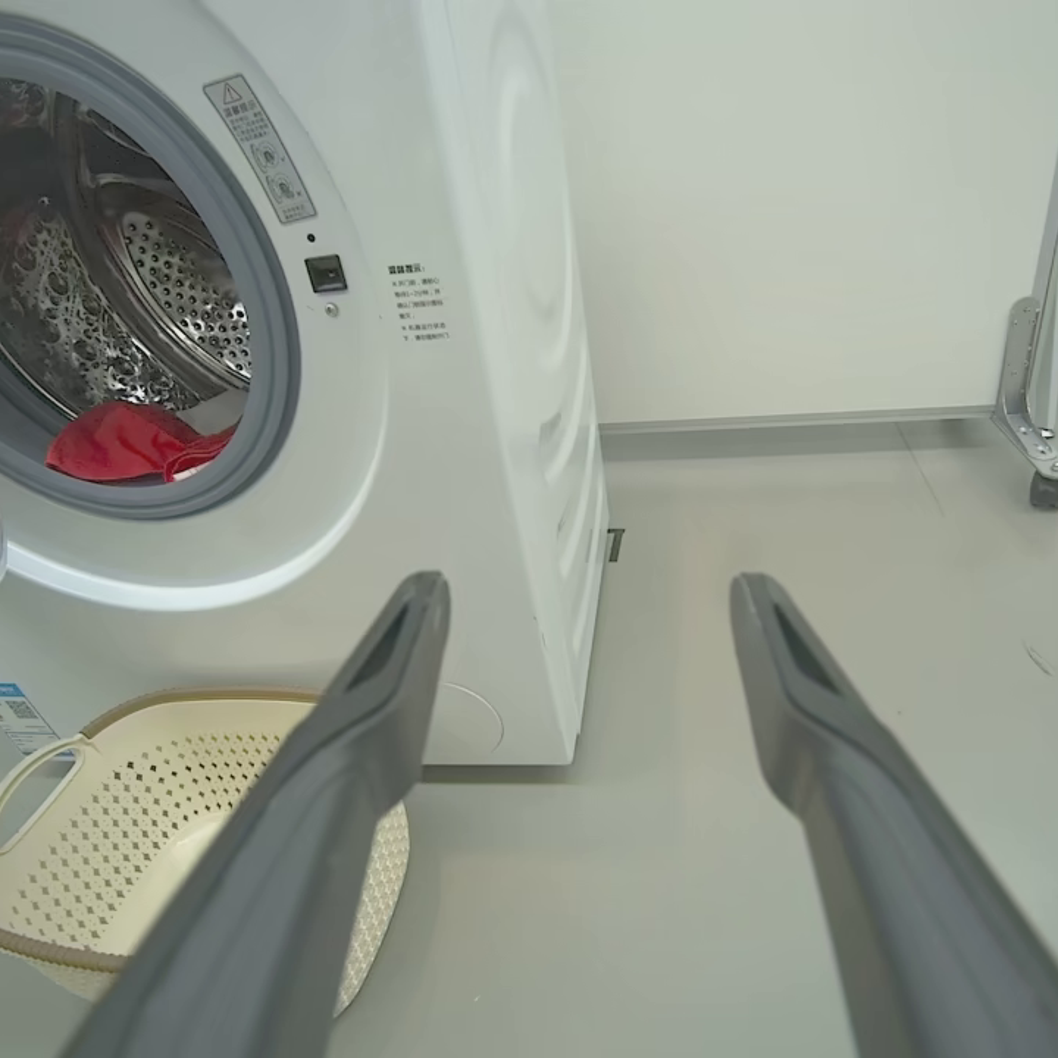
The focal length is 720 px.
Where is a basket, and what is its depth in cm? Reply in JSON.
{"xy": [62, 894], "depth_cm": 53.8}
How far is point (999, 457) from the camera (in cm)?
101.6
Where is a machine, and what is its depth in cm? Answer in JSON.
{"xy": [212, 130], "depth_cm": 39.0}
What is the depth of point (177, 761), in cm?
62.8
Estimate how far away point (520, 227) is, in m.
0.52
